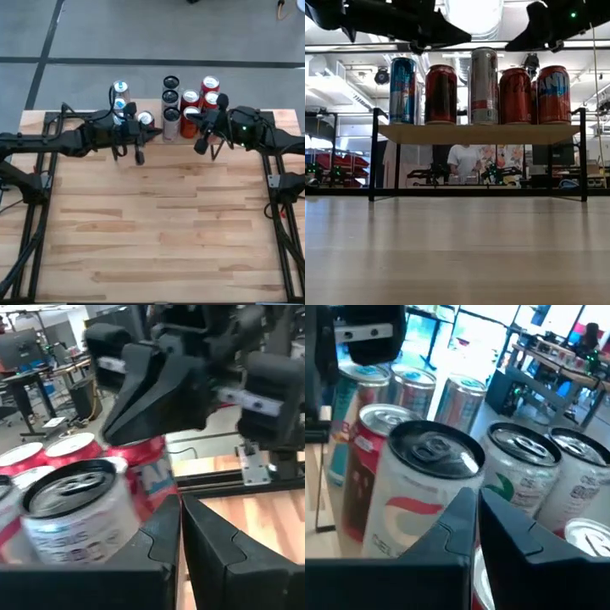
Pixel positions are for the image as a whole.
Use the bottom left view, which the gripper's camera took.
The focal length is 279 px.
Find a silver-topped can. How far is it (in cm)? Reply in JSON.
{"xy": [79, 516], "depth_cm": 13.0}
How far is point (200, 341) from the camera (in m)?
0.20
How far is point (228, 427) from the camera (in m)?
2.92
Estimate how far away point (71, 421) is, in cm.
426.1
